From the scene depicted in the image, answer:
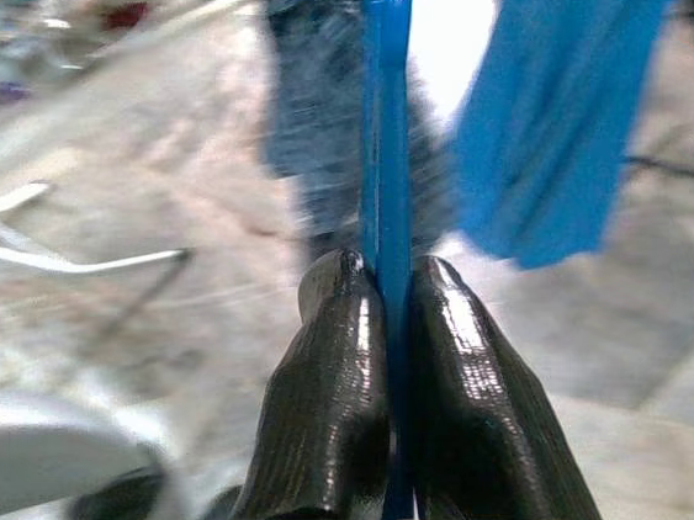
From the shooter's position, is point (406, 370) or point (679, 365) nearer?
point (406, 370)

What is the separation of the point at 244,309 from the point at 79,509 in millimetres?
550

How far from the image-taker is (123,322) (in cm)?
100.4

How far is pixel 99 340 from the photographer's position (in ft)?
3.231

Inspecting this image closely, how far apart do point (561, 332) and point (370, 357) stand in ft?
3.063

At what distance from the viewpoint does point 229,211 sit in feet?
3.741

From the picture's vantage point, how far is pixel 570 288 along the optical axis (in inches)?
37.33

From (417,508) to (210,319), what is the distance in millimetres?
956

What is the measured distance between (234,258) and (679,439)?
874 mm

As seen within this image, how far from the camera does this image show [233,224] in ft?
3.657

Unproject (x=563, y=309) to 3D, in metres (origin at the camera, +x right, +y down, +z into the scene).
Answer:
(0.405, 0.093, 0.926)

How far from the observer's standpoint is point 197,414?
2.897 ft

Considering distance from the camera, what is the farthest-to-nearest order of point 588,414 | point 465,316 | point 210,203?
point 210,203
point 588,414
point 465,316

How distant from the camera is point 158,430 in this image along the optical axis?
0.876 meters

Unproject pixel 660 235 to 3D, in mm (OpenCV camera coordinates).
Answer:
(629, -48, 989)

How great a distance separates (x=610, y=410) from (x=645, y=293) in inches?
9.46

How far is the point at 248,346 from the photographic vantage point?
94.1 centimetres

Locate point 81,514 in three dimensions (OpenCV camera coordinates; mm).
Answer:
(-237, 228, 453)

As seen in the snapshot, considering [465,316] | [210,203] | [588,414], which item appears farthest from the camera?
[210,203]

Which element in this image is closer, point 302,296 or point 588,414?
point 302,296

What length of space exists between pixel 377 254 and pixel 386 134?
22 millimetres

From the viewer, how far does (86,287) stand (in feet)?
3.491

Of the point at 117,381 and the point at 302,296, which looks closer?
the point at 302,296
